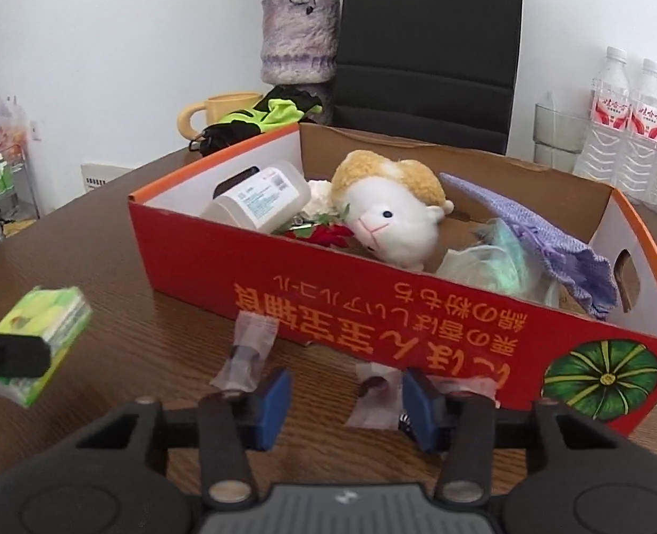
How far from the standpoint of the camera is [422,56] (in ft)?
1.522

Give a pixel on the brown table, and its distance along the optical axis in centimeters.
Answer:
[134,324], 23.7 centimeters

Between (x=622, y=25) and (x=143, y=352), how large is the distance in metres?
0.702

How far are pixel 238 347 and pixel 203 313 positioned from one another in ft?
0.181

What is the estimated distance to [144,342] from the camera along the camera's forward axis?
223mm

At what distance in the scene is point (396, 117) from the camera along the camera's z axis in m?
0.520

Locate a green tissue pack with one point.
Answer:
(47, 324)

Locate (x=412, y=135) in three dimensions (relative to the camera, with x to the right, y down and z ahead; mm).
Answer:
(114, -183, 520)

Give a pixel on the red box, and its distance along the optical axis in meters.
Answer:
(400, 319), 0.178 meters

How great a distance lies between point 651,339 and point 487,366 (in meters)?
0.079

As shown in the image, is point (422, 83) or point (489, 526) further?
point (422, 83)

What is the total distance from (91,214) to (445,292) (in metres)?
0.402

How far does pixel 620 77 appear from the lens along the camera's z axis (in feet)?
1.309

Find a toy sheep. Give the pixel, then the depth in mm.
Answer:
(392, 213), 264 mm

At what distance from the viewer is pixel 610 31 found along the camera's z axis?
0.396 metres

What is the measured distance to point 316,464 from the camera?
160 mm

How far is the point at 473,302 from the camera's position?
156 millimetres

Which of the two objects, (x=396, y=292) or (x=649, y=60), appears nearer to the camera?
(x=396, y=292)

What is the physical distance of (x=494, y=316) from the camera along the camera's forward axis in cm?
15.4

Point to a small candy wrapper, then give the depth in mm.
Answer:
(377,393), 184 mm

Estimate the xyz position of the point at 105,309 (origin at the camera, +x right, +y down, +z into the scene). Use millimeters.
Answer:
(-159, 29, 249)

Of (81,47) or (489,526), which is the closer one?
(489,526)
